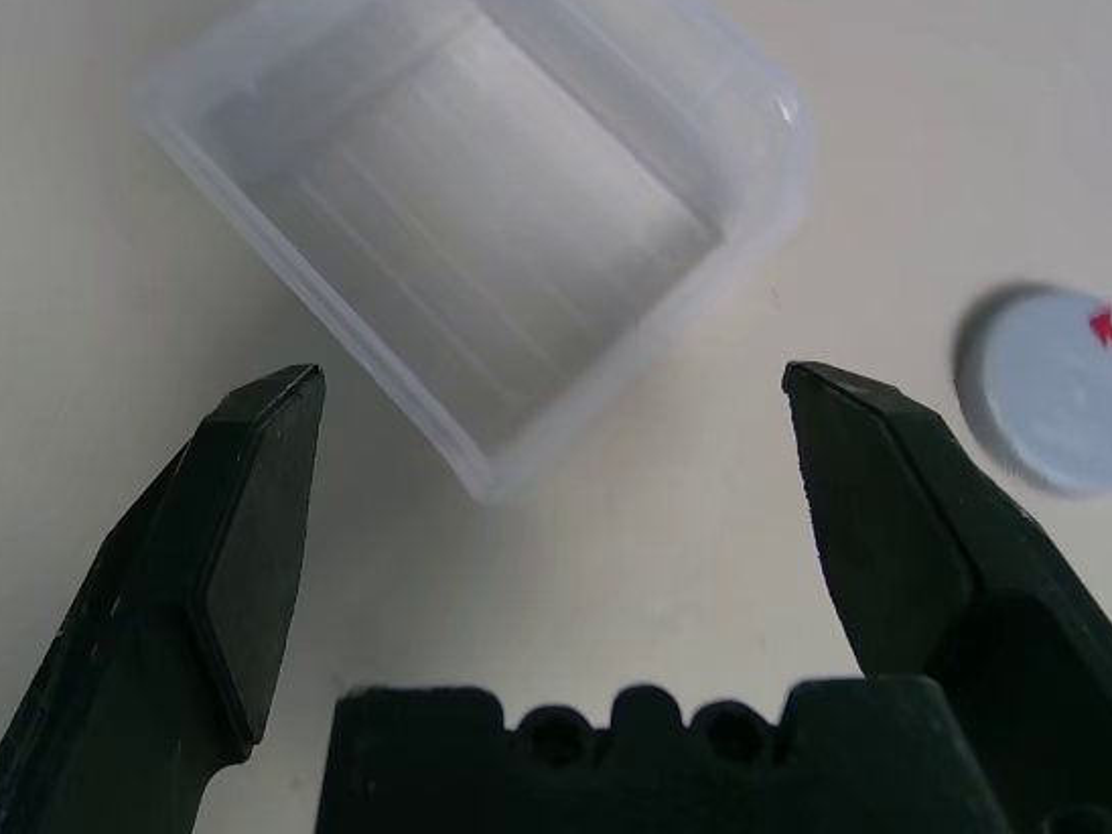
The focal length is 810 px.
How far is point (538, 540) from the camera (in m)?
0.175
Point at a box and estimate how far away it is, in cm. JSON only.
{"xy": [475, 185], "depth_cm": 19.6}
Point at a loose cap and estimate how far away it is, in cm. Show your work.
Pixel: (1070, 388)
Edges: (1054, 287), (1054, 492)
Span in pixels = 492 - 287 = 205 px
True span ~ 4.9 cm
Distance from the camera = focal length * true span / span in pixels = 810 * 4.9 / 205 = 19.4 cm
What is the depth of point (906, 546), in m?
0.088
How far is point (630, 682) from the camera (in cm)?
16.8
